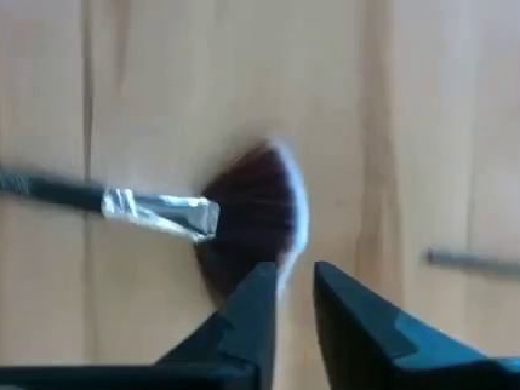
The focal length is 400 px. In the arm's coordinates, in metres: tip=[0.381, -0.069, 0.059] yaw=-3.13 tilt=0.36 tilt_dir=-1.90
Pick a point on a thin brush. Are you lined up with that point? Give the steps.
Thin brush: pixel (256, 189)
Going straight down, the gripper lands at: (267, 253)
Gap right in the picture ~ -0.005 m
Gap up in the picture ~ 0.028 m
Picture right, in the arm's axes = (cos(yaw), sin(yaw)) = (cos(-3.13), sin(-3.13)) = (-1.000, -0.012)
Picture up, in the arm's axes = (-sin(yaw), cos(yaw)) = (0.012, -1.000)
Move = gap right * picture right + gap up * picture up = -0.005 * (-1.000, -0.012) + 0.028 * (0.012, -1.000) = (0.005, -0.028) m
Goal = tip + move = (0.381, -0.069) + (0.005, -0.028) = (0.386, -0.097) m
Distance to move = sqrt(0.005**2 + (-0.028)**2) = 0.028 m
Lined up (within 0.02 m)? 0.028 >= 0.02, so no
